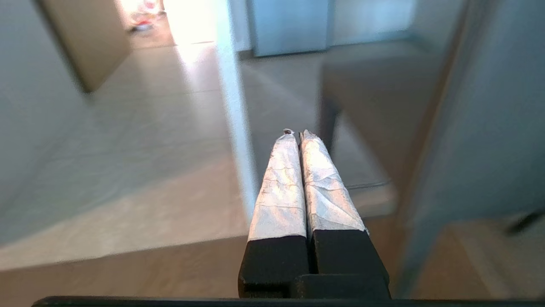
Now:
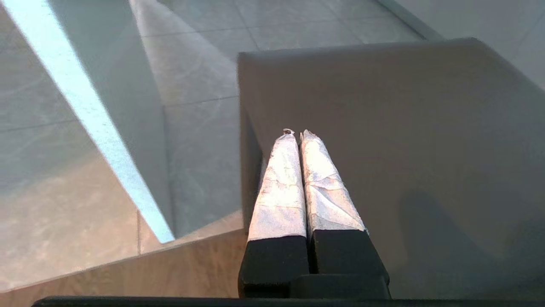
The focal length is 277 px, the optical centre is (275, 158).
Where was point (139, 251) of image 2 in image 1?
[231, 235]
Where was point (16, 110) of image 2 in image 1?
[147, 136]
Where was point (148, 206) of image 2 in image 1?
[248, 186]
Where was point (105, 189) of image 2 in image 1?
[207, 189]
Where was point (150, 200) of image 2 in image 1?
[251, 180]
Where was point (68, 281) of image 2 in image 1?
[180, 249]
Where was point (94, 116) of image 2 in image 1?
[233, 102]
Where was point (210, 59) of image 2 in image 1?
[288, 101]
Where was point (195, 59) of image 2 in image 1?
[275, 101]
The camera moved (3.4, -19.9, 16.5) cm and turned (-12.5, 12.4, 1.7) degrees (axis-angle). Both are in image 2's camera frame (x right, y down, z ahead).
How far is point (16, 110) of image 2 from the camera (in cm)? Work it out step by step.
Match in image 1: (147, 136)
Lens distortion: too large to triangulate
Depth ≈ 106.8 cm
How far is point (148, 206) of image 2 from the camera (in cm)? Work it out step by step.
Match in image 1: (248, 186)
Lens distortion: small
With the camera's turn undone = (248, 186) rotated by (12.5, -12.4, -1.7) degrees = (185, 127)
Shift in y = 127 - 206 = -79 px
Pixels from centre = 127 - 158 = -31 px
Depth = (focal length × move down - pixels from centre × move ahead) / shift = (277 × (-19.9) - (-31) × 16.5) / (-79) = (-5512.3 - (-511.5)) / (-79) = -5000.8 / (-79) = 63.3 cm
